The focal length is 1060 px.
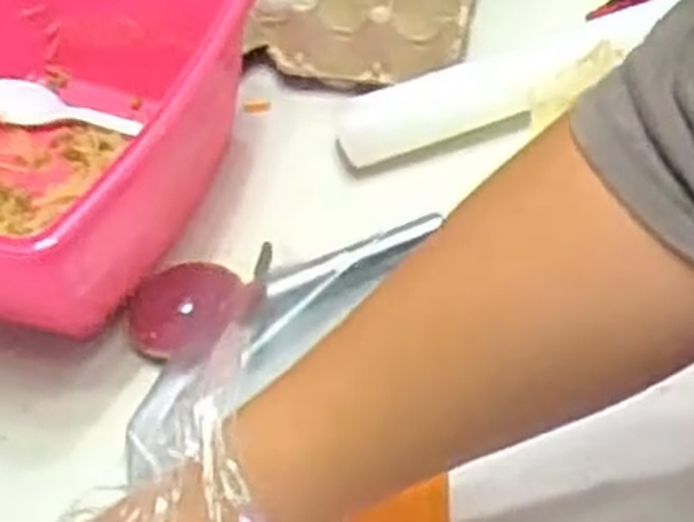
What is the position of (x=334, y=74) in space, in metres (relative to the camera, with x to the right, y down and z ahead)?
(-0.007, -0.116, 0.654)

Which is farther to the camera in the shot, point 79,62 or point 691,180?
point 79,62

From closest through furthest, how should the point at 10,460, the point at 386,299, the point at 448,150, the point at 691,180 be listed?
the point at 691,180 → the point at 386,299 → the point at 10,460 → the point at 448,150

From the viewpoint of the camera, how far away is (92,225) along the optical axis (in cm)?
49.3

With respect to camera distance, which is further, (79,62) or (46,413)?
(79,62)

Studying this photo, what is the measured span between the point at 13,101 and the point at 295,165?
0.557 feet

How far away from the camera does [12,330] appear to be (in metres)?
0.573

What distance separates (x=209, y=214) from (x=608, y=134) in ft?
1.111

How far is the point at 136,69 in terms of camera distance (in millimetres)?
685

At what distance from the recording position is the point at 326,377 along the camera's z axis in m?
0.372

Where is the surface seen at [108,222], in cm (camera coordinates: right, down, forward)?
(-11.0, -1.8, 50.5)

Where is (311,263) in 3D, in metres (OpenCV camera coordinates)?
(-0.018, 0.001, 0.570)

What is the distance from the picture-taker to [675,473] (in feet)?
1.638

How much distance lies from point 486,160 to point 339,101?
3.87 inches

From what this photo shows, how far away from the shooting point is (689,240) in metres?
0.317

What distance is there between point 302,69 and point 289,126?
0.125ft

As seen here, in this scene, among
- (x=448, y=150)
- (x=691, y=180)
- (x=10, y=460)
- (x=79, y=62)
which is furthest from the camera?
(x=79, y=62)

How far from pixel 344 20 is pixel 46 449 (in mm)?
310

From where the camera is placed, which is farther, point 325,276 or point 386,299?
point 325,276

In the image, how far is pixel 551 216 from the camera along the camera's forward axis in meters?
0.329

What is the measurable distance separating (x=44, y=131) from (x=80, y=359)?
6.02 inches

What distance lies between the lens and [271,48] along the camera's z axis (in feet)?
2.186

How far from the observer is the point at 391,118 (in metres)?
0.618
